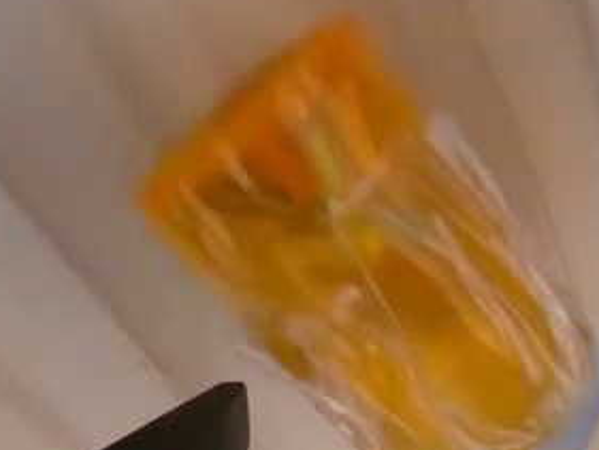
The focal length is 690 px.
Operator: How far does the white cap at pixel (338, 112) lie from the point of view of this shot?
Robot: This photo doesn't show any white cap.
Operator: Can you measure point (30, 120) to point (512, 184)?
Robot: Estimated: 83 mm.
Operator: Point to the orange medicine bottle, then give the depth in millimeters.
Robot: (382, 335), 116 mm
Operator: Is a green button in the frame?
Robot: No
Operator: the depth at point (570, 244)?
Robot: Approximately 132 mm.
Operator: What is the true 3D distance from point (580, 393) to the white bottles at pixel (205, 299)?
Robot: I can't find the white bottles in this picture.
